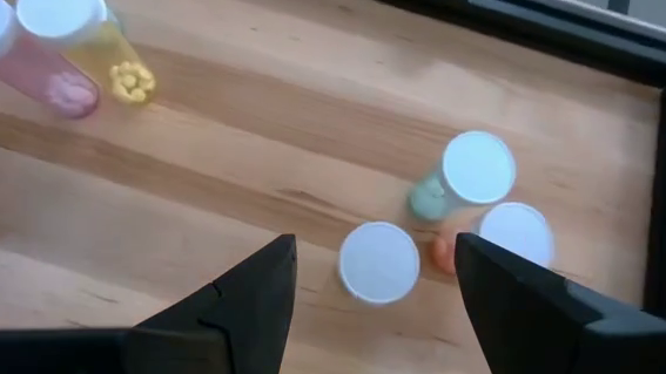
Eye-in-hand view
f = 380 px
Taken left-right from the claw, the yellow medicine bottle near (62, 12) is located 11.1cm to the left.
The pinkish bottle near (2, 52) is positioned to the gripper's left.
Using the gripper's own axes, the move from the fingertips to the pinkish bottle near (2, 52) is 13.3cm to the left, 5.2cm up and 4.6cm forward.
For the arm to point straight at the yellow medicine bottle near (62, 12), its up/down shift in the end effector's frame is 6.5cm up.
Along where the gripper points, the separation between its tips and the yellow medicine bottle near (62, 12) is 4.9cm.
